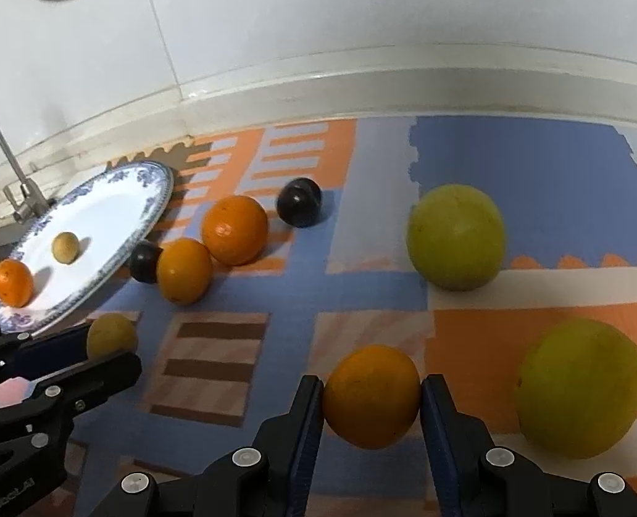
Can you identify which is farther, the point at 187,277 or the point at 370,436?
the point at 187,277

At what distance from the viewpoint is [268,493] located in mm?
67

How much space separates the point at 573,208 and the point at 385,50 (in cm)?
21.7

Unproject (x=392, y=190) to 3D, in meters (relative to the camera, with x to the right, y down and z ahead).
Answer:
(0.047, -0.045, 0.243)

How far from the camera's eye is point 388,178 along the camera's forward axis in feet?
0.832

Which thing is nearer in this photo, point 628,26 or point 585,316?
point 585,316

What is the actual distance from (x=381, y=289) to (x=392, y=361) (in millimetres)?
79

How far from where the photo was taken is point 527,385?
104mm

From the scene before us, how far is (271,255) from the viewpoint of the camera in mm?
222

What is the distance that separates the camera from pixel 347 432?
10.7cm

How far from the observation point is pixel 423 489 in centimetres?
11.5

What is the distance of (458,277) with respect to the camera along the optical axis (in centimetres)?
16.1

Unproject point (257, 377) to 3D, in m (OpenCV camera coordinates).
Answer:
(-0.029, 0.053, 0.165)

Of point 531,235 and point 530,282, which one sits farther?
point 531,235

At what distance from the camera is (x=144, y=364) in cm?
18.4

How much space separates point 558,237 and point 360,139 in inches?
6.88

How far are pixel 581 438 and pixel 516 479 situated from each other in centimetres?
5.1

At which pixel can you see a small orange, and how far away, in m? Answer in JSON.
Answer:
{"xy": [372, 394], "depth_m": 0.103}
